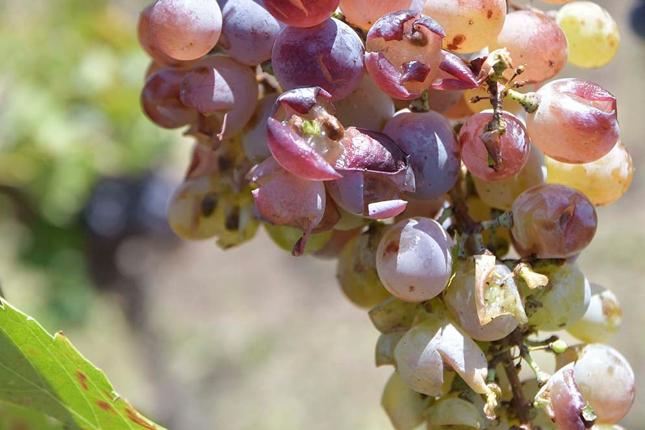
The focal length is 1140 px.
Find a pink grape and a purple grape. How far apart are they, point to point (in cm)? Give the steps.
Pink grape: pixel (574, 121), depth ≈ 20.6 cm
Purple grape: pixel (305, 133), depth ≈ 19.7 cm
Gap in the image plane ≈ 4.9 cm
Depth gap = 20.6 − 19.7 = 0.9 cm
Total distance = √(gap in the image plane² + depth gap²) = √(4.9² + 0.9²) = 5.0 cm
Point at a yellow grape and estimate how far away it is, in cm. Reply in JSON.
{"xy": [596, 175], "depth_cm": 22.4}
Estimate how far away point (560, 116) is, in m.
0.208
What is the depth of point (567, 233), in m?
0.207
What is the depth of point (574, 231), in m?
0.208
